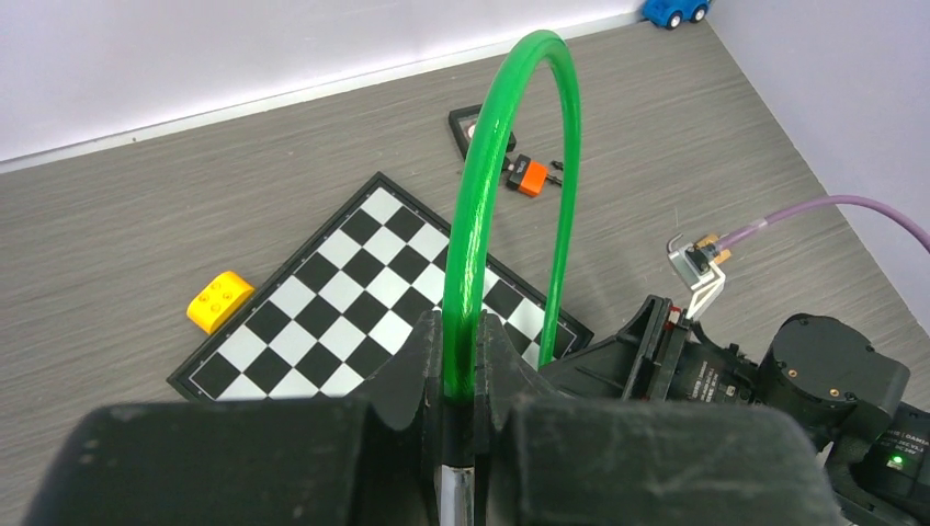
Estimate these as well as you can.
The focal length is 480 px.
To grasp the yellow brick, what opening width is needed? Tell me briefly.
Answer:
About 3.9 cm across.
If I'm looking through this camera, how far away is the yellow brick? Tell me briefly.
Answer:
It's roughly 47.7 cm from the lens.
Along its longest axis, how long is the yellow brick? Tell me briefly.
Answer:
6.2 cm, roughly.
